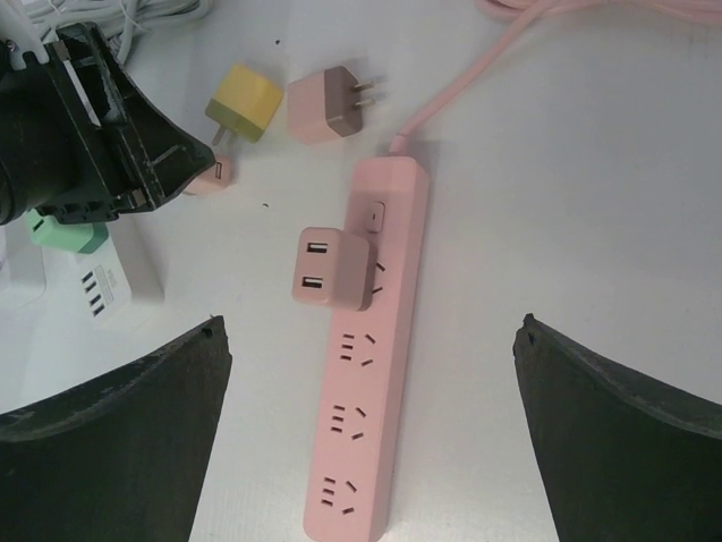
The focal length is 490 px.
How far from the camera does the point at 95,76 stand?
25.4 cm

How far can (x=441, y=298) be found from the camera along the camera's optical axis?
296mm

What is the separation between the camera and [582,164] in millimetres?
271

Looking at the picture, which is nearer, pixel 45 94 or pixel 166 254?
pixel 45 94

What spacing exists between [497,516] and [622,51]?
10.64 inches

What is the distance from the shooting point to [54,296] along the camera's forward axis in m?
0.455

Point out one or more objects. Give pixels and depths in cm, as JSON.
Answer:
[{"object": "seated pink plug", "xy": [333, 268], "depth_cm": 24.7}, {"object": "pink power strip", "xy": [364, 452], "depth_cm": 27.5}]

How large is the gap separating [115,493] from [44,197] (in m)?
0.222

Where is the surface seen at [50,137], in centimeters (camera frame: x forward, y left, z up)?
(24.7, 15.5, 6.6)

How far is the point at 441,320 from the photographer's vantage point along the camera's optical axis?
0.966ft

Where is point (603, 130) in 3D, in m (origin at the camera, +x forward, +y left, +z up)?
(0.269, -0.136, 0.079)

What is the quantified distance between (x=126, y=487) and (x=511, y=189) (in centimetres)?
25.4

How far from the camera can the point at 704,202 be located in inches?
9.54

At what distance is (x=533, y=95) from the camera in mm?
288

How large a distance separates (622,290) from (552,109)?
112 mm

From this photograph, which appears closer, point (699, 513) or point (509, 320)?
point (699, 513)

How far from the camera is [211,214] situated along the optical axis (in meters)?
0.387
